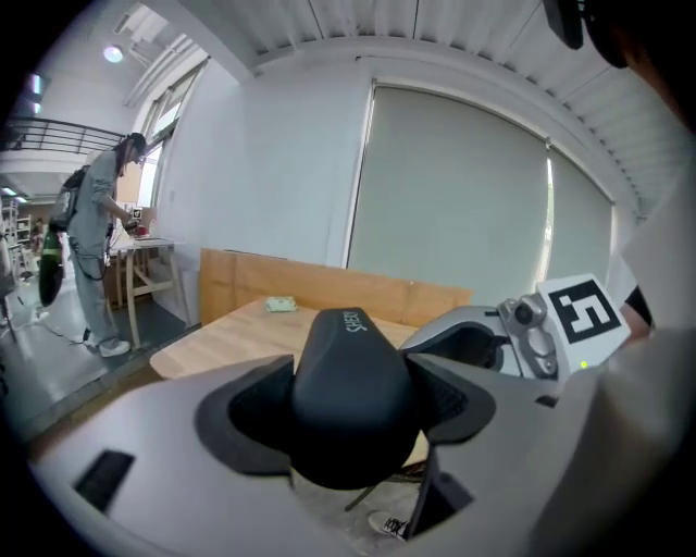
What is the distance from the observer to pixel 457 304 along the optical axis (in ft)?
3.052

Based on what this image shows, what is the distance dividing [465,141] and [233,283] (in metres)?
2.044

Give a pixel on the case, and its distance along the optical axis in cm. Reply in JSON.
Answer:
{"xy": [351, 391], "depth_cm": 7.0}

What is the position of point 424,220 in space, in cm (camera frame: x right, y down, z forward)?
(52.0, -38.8, 103.1)

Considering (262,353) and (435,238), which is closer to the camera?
(262,353)

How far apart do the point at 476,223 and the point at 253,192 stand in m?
1.609

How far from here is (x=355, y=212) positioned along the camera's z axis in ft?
3.593

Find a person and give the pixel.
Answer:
(97, 240)

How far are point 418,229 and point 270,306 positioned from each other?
1.042 m

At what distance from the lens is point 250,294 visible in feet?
3.470

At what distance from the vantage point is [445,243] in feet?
3.379

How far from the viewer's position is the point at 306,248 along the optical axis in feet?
3.318

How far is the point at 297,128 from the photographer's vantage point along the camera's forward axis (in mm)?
897

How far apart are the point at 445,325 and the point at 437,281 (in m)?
1.075

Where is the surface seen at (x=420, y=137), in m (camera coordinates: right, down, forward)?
(0.524, -1.019, 0.927)

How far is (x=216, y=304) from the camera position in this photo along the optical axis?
43.21 inches

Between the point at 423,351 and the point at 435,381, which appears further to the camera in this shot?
the point at 423,351

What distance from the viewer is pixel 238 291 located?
1.065m
